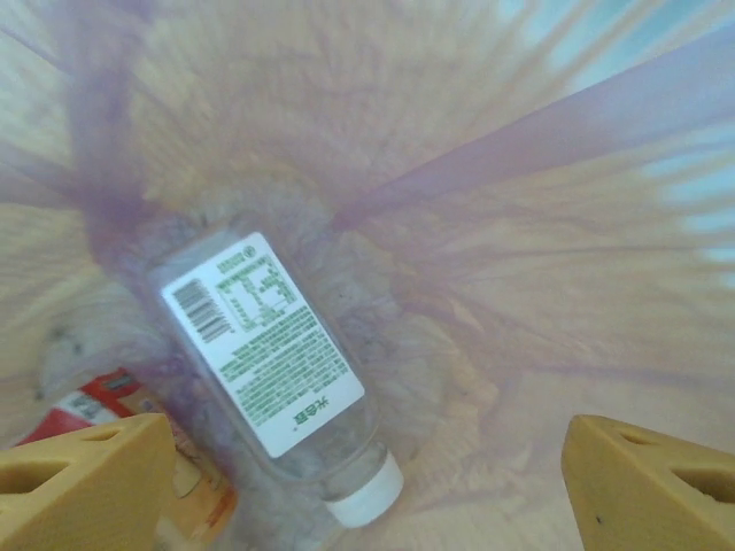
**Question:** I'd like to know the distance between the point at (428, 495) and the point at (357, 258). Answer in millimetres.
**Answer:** about 142 mm

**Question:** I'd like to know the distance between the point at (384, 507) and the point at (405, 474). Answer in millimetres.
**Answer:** about 39 mm

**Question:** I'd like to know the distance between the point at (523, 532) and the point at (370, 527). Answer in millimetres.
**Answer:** about 86 mm

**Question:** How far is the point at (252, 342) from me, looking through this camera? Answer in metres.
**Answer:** about 0.210 m

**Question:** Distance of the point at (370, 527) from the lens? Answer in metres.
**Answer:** about 0.257 m

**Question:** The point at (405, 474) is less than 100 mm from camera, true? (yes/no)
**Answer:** no

